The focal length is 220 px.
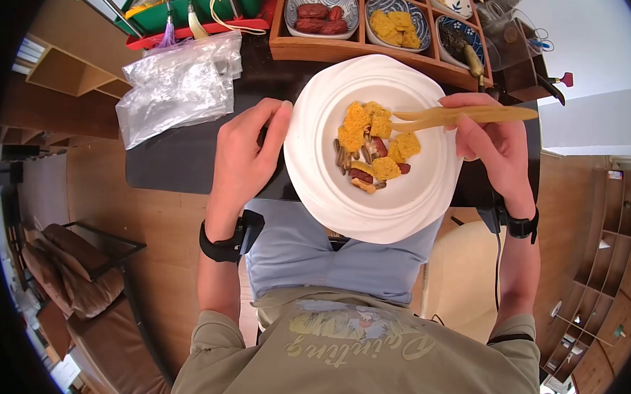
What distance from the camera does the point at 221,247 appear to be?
0.269m

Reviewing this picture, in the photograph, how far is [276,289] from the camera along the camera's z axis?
0.448 m

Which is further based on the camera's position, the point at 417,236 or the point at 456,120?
the point at 417,236

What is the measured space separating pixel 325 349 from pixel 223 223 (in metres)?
0.210

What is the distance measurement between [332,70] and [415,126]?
0.113 m

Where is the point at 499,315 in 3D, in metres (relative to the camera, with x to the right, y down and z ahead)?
(0.306, 0.213, 0.244)

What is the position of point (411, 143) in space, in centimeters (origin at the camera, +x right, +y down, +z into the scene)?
(12.1, -6.7, 25.9)

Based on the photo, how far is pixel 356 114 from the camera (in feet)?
0.806

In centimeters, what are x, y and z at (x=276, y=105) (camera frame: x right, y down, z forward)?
(-4.0, -9.1, 21.1)

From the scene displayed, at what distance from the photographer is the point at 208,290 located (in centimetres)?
29.6

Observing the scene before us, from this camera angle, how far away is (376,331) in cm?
26.9

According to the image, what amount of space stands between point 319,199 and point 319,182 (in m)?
0.018

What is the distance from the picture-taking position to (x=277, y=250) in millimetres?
478

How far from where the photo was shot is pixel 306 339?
0.262m

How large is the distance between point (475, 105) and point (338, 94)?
0.477ft

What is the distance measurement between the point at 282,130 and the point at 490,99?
8.30 inches

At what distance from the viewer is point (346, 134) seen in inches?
9.99

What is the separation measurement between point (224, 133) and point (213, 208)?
0.089 metres

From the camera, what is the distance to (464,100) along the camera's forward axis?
0.538 feet
